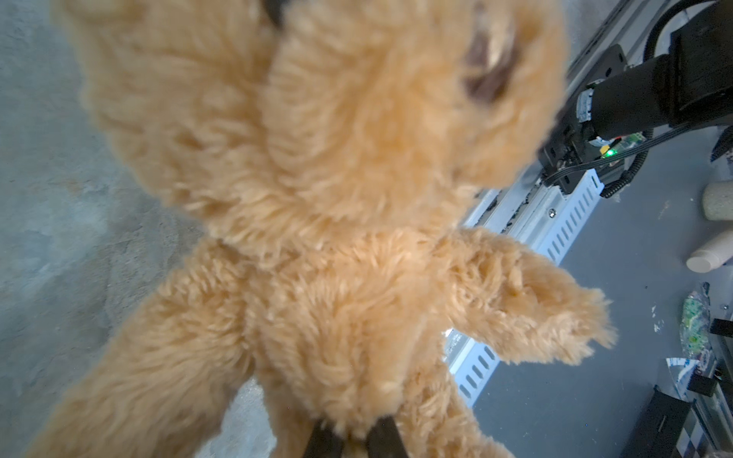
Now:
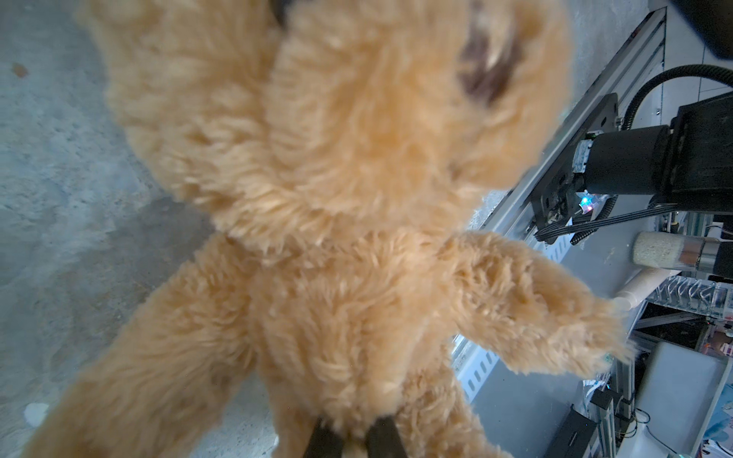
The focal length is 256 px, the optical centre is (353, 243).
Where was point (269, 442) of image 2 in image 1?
hidden
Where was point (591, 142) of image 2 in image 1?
[592, 91]
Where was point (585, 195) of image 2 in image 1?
[601, 142]
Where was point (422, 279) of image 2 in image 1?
moved
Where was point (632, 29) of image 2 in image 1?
out of view
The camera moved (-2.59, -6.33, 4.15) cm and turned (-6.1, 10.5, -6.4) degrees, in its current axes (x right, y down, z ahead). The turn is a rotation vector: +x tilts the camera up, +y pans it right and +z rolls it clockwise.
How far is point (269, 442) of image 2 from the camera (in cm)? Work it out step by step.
In image 1: hidden, so can't triangulate
Estimated depth: about 15.6 cm
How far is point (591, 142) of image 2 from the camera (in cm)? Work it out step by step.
In image 1: (592, 91)
Lens distortion: small, but non-square pixels can throw off triangulation
Estimated depth: about 28.4 cm
